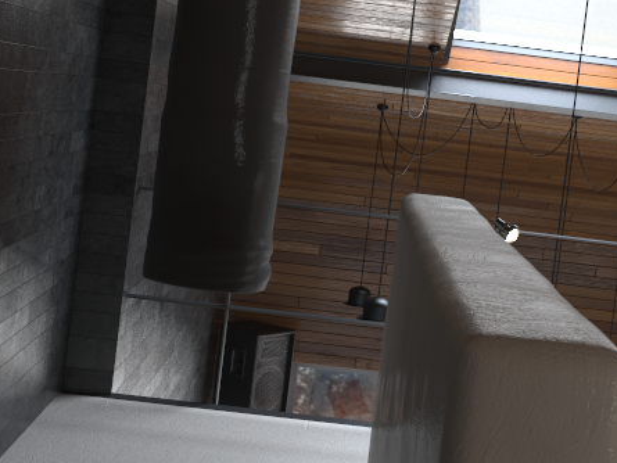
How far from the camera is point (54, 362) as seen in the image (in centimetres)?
522

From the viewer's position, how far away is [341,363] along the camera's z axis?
10128 millimetres

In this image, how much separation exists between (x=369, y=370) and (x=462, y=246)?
8.03 meters

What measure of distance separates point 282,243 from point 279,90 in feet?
18.9

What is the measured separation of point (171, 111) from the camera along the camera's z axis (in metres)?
4.30

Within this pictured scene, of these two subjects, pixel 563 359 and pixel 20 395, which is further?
pixel 20 395

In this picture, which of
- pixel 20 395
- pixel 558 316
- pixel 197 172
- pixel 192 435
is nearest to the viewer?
pixel 558 316

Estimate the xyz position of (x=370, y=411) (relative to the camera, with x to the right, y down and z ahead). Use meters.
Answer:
(0.54, 1.53, 10.64)

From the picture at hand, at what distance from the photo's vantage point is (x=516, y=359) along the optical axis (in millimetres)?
1605

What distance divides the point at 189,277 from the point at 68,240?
1.06 meters

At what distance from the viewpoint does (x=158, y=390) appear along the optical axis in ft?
22.7

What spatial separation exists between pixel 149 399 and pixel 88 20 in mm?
1673

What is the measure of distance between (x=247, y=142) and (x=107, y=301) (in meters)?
1.48

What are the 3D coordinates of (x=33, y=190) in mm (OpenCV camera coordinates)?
(-962, -148, 4425)

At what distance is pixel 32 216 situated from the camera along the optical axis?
4.46 metres

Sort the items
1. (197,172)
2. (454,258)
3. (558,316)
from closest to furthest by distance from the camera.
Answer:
(558,316) < (454,258) < (197,172)

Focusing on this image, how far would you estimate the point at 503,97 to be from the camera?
25.1ft

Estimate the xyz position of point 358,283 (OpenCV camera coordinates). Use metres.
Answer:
(0.41, 0.42, 10.05)

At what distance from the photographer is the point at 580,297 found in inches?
393

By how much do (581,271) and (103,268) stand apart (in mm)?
5517

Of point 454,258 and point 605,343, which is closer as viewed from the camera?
point 605,343

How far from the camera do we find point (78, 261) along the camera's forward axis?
5.40 metres

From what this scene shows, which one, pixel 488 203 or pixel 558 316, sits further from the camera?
pixel 488 203
